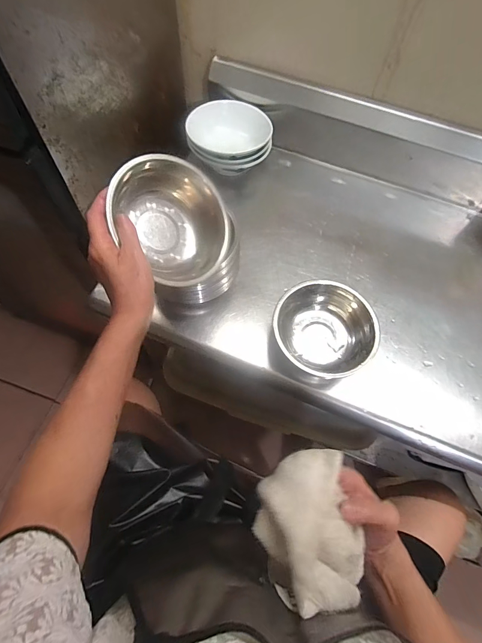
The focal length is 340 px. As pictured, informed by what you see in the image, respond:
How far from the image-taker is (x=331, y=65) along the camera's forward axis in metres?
0.598

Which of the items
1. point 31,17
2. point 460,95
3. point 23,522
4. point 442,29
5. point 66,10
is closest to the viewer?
point 23,522

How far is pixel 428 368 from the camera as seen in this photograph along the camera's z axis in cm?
53.2

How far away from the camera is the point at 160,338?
551mm

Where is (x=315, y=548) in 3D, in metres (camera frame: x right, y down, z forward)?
(0.061, 0.186, 0.280)

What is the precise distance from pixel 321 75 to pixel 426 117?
20.4 cm

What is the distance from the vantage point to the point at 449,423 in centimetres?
49.9

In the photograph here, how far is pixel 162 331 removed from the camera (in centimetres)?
54.6

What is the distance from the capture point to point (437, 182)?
2.178 ft

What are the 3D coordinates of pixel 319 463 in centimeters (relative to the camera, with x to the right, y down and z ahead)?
(7.4, 13.4, 32.2)

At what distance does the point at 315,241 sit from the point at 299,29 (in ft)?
1.146

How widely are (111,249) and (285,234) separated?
362 mm

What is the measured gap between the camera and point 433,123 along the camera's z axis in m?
0.601

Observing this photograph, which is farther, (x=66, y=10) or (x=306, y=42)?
(x=306, y=42)

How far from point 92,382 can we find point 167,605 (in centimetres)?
18.7

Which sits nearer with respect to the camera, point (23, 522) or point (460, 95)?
point (23, 522)

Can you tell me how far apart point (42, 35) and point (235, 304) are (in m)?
0.406

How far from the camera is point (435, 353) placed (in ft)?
1.775

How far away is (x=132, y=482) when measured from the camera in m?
0.533

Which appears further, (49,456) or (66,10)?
(66,10)

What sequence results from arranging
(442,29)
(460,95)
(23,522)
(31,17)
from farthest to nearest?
(460,95)
(442,29)
(31,17)
(23,522)

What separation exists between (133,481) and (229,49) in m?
0.774

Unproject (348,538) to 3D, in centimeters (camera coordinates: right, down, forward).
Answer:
(9.5, 19.1, 29.9)
